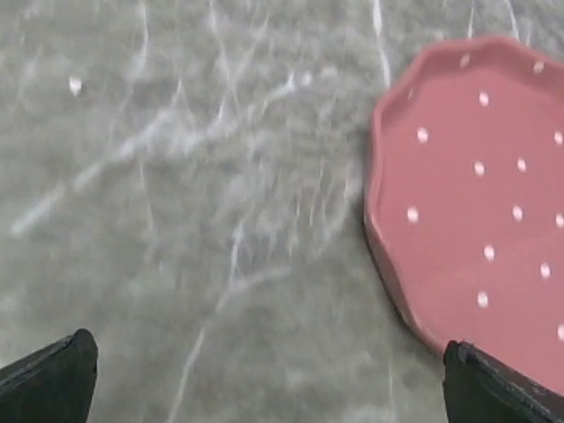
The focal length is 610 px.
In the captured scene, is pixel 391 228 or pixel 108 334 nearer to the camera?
pixel 108 334

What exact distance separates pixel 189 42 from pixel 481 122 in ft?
0.50

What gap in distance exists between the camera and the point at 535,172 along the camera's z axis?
324 millimetres

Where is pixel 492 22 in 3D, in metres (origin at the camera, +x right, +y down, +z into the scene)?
(0.124, -0.110, 0.369)

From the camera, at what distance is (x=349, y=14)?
0.33m

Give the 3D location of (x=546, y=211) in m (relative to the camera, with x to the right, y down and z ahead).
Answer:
(0.138, 0.000, 0.318)

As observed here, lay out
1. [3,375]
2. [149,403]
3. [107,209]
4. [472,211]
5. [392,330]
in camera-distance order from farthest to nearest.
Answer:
[472,211] → [392,330] → [107,209] → [149,403] → [3,375]

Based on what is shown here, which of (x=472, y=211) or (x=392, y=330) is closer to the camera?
(x=392, y=330)

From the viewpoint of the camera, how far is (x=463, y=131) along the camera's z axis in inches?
12.36

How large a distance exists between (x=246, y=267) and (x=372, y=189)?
0.06 m

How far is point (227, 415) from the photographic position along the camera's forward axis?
0.23 metres

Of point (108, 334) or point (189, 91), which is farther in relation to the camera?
point (189, 91)

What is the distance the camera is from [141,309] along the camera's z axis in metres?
0.23

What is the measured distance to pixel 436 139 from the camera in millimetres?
305

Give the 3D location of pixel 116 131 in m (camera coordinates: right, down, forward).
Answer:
(-0.066, -0.031, 0.251)

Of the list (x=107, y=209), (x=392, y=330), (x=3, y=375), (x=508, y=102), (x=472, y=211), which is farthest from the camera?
(x=508, y=102)

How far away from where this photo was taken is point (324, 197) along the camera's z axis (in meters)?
0.28

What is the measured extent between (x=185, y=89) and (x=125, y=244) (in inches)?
2.98

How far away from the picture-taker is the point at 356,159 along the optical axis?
29.4cm

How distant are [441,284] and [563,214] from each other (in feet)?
0.31

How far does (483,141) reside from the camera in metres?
0.32

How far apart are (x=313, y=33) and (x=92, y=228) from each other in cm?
14.9
